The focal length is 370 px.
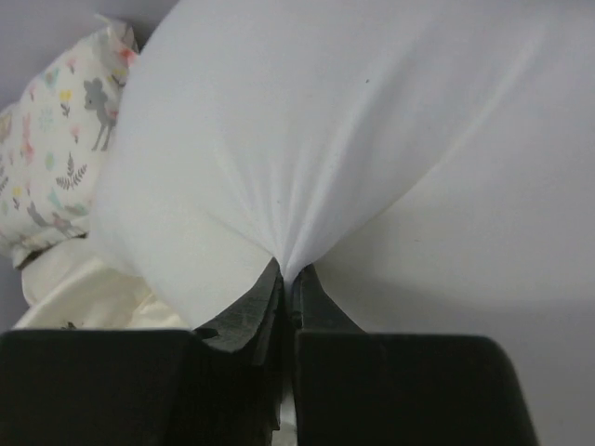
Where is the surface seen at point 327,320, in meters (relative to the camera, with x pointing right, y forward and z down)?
(0.005, 0.084, 0.023)

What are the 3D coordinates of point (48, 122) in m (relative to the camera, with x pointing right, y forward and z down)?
(-0.371, 0.522, -0.143)

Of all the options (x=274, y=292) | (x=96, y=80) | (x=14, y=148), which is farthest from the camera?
(x=14, y=148)

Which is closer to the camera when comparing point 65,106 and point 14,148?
point 65,106

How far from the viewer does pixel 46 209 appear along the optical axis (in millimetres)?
541

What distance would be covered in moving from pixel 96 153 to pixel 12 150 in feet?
0.775

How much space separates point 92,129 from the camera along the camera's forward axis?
479 millimetres

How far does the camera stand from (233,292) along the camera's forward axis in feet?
0.555

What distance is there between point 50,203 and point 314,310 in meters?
0.581

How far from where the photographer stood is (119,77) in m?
0.497

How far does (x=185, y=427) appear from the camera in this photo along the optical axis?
3.4 centimetres

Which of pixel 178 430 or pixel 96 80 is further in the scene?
pixel 96 80

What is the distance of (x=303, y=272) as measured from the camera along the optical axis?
123 millimetres

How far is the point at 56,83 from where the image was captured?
0.510 m

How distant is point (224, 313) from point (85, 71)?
53.5 cm

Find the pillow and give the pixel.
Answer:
(353, 121)

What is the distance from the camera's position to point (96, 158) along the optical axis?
1.546 ft

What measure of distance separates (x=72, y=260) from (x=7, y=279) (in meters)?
0.279
